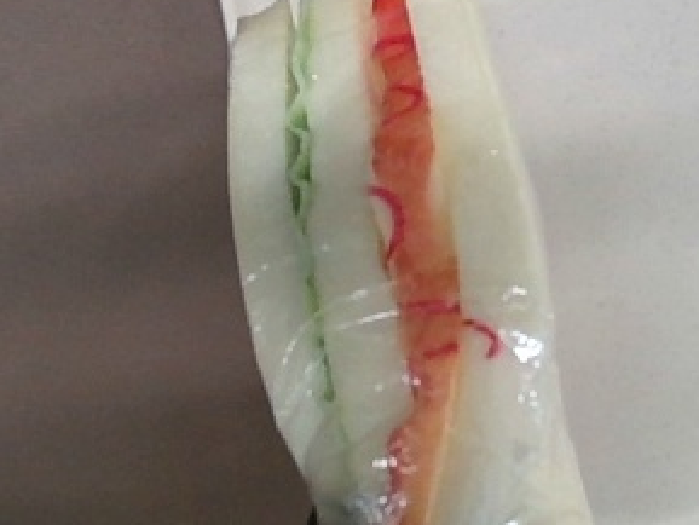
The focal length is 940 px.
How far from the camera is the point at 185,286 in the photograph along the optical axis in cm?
27.4

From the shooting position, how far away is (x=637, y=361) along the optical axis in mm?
250

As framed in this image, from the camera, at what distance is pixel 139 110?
0.265 m

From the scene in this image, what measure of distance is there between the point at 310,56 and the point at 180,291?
0.125 meters

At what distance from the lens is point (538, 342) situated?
139 mm

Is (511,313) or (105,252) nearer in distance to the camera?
(511,313)

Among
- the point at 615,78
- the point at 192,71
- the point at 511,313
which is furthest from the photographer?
the point at 192,71

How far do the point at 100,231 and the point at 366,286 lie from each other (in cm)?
15.1

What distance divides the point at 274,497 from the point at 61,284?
87 millimetres

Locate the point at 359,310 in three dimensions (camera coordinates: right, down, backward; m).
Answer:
(0.002, 0.007, -0.142)

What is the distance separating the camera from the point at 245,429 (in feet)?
0.922

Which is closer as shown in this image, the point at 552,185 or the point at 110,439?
the point at 552,185

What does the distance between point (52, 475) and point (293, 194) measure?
0.180 metres

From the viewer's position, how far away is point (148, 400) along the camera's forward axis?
28.5 centimetres

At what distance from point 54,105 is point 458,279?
0.551 feet

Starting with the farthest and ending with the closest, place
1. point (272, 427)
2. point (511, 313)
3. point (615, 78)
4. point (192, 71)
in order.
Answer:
point (272, 427) > point (192, 71) > point (615, 78) > point (511, 313)

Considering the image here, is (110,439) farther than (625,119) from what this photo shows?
Yes

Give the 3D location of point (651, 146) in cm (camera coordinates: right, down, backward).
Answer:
(7.9, -3.0, -23.5)

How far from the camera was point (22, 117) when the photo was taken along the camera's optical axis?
0.893ft

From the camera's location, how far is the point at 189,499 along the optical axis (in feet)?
0.953

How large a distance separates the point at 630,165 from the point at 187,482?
0.158 metres

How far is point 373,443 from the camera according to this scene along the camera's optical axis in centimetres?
13.2

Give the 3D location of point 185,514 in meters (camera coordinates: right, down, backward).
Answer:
(-0.047, 0.074, -0.292)
